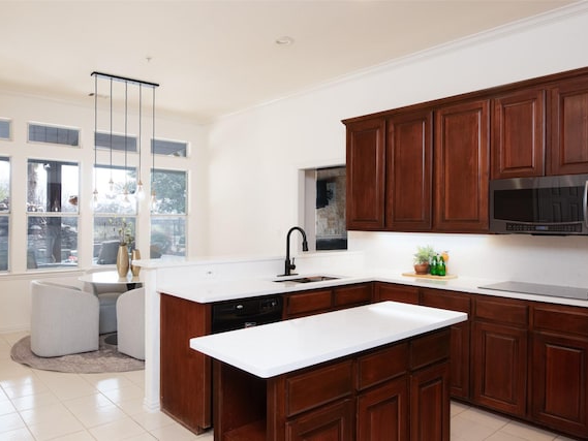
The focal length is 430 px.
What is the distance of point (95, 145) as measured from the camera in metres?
6.21

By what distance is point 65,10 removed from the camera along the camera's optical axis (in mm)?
3444

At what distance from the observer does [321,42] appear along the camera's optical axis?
13.5ft

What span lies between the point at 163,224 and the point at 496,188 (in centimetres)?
516

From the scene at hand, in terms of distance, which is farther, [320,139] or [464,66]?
[320,139]

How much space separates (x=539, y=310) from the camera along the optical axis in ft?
9.86

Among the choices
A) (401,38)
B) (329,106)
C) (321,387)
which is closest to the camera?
(321,387)

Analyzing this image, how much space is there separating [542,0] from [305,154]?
116 inches

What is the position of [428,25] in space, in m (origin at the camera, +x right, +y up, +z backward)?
(1.17, 1.71, -3.79)

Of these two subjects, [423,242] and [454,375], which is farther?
[423,242]

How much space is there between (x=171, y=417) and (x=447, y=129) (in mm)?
3253

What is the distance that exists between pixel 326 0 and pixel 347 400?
290 cm

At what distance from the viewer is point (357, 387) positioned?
1884 millimetres

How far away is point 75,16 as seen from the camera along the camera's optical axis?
3.54 metres

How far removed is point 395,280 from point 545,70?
2148 millimetres

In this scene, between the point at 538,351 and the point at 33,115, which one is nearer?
the point at 538,351

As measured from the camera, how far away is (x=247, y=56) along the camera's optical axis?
443 cm

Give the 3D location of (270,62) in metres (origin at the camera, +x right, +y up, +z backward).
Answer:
(-0.26, 1.70, -4.61)

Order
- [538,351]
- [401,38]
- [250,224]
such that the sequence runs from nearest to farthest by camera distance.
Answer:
1. [538,351]
2. [401,38]
3. [250,224]

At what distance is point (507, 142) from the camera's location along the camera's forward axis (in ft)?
11.2

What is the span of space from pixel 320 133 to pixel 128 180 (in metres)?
3.18

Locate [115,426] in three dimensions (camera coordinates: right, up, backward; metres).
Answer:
(-1.26, -1.45, -2.98)

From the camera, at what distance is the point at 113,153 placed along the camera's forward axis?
251 inches
